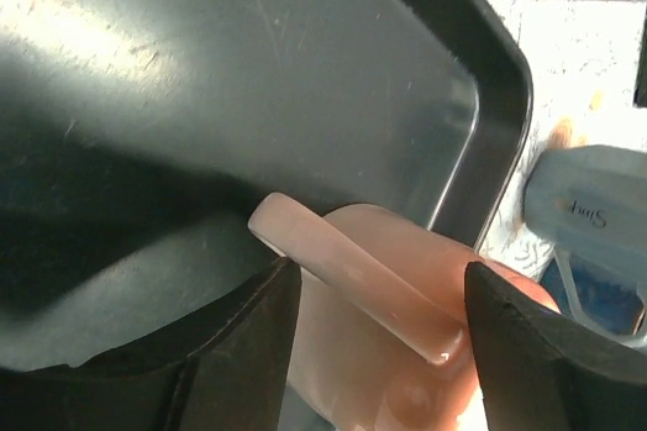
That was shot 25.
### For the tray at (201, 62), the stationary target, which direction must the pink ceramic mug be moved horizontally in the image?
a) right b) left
b

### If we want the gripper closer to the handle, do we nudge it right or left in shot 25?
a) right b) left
b

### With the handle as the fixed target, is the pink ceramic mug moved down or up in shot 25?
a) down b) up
b

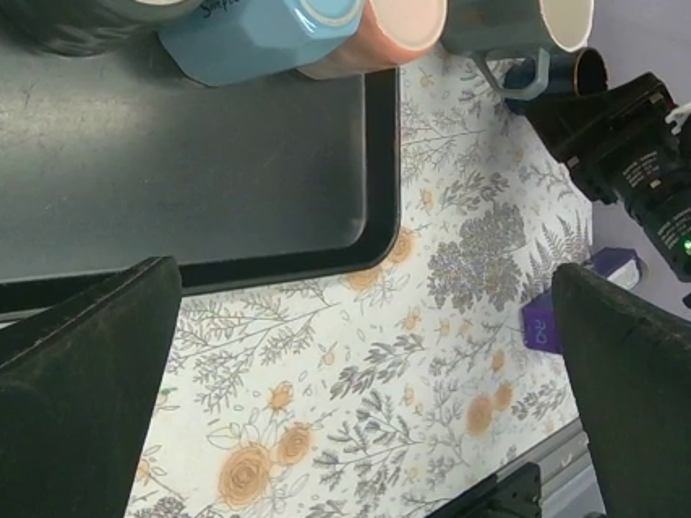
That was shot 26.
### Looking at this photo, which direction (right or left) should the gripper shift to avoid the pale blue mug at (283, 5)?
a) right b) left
a

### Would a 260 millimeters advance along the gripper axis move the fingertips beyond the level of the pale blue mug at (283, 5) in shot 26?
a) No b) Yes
b

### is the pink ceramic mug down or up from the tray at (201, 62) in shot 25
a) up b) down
b

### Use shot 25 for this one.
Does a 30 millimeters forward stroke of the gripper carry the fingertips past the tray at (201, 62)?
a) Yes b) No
b

